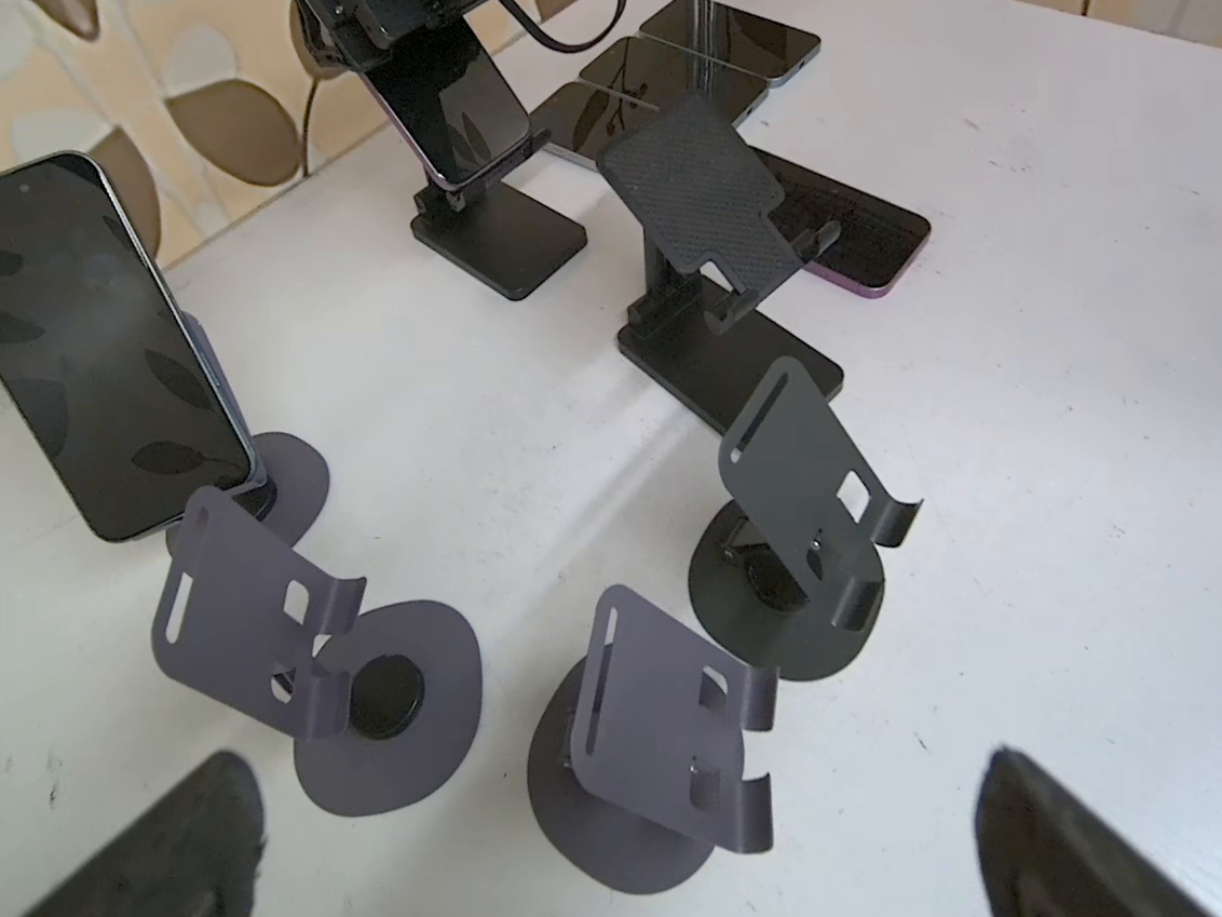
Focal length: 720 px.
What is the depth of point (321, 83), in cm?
58.2
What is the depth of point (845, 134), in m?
0.518
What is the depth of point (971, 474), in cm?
34.8
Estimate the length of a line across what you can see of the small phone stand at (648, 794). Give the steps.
True span: about 9.3 cm
Opposite edges: (604, 885), (720, 651)
Span in pixels = sqrt((720 - 604)^2 + (885 - 651)^2) = 261 px
